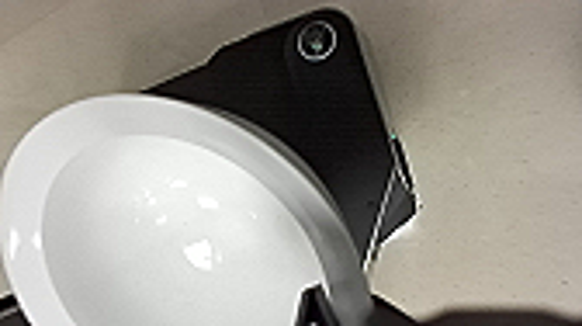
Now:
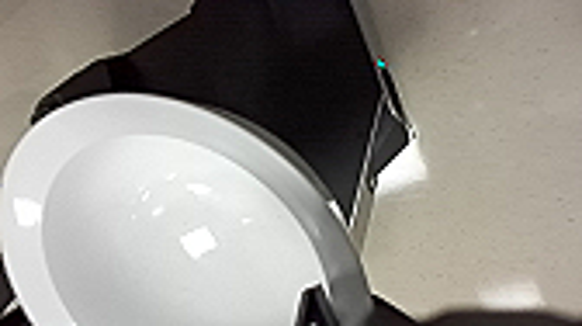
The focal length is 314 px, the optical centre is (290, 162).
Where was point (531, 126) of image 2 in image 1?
[525, 184]
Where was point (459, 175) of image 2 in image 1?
[455, 228]
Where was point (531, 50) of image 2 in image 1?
[524, 112]
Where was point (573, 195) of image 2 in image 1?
[566, 254]
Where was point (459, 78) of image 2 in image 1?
[456, 133]
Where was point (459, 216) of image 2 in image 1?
[455, 270]
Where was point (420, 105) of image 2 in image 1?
[419, 157]
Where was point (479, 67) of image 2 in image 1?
[475, 125]
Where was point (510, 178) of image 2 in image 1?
[506, 234]
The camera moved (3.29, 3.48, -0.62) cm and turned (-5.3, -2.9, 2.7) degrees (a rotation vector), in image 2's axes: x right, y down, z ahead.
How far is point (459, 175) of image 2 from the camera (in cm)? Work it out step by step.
Same point in image 1: (455, 228)
Lens distortion: small
Without the rotation = (455, 228) rotated by (5.3, 2.9, -2.7) degrees = (476, 191)
Disparity in x = 476 - 459 = 17 px
Pixels from centre = 476 - 290 = 186 px
Depth = (focal length · move right - pixels from centre · move ahead) / disparity = (314 · 3.29 - 186 · (-0.62)) / 17 = (1033.06 - (-115.32)) / 17 = 1148.38 / 17 = 67.6 cm
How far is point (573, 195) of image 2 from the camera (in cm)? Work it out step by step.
Same point in image 1: (566, 254)
Lens distortion: small
Without the rotation = (566, 254) rotated by (5.3, 2.9, -2.7) degrees = (593, 213)
Disparity in x = 593 - 573 = 20 px
Pixels from centre = 593 - 290 = 303 px
Depth = (focal length · move right - pixels from centre · move ahead) / disparity = (314 · 3.29 - 303 · (-0.62)) / 20 = (1033.06 - (-187.86)) / 20 = 1220.92 / 20 = 61.0 cm
